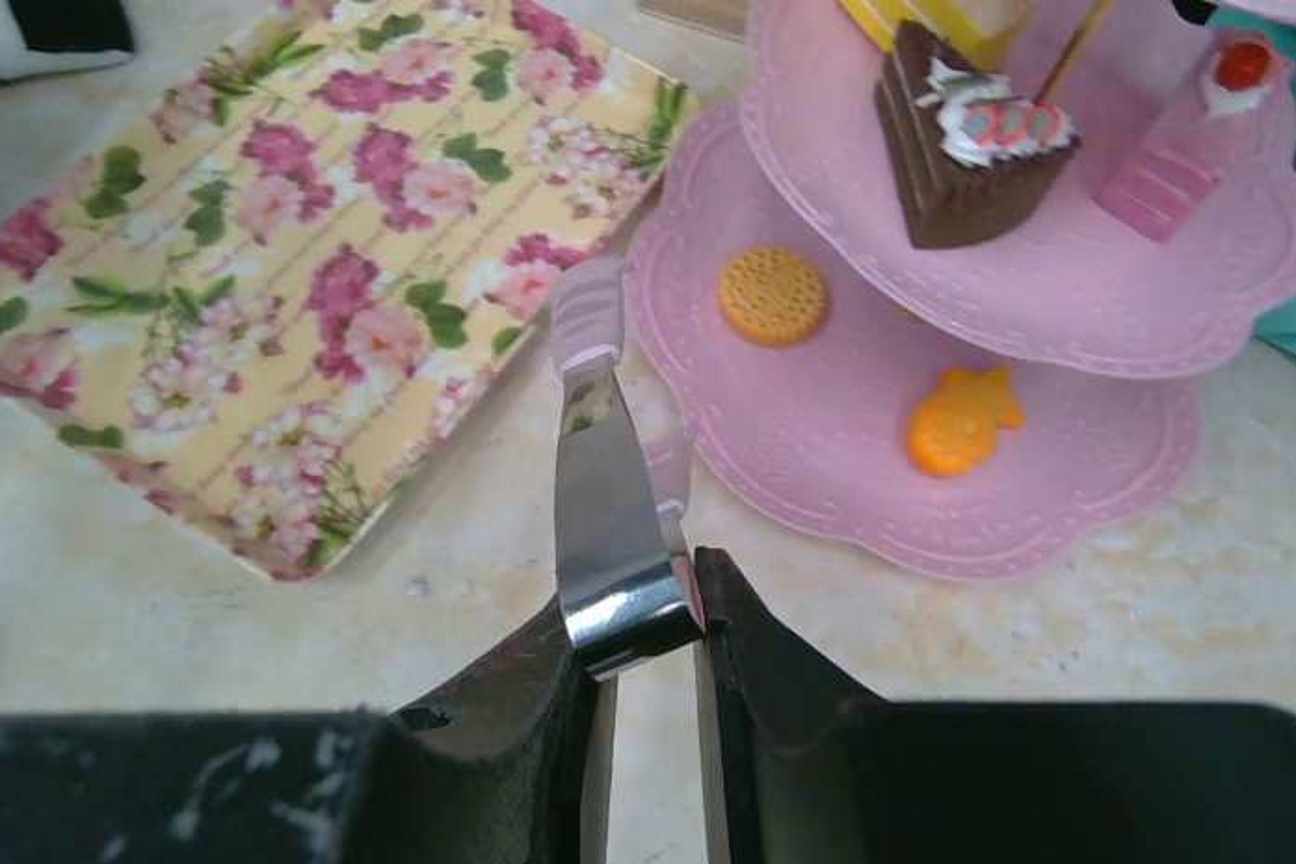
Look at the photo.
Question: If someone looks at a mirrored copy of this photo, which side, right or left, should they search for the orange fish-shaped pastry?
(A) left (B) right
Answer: (A) left

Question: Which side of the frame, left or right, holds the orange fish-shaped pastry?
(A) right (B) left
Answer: (A) right

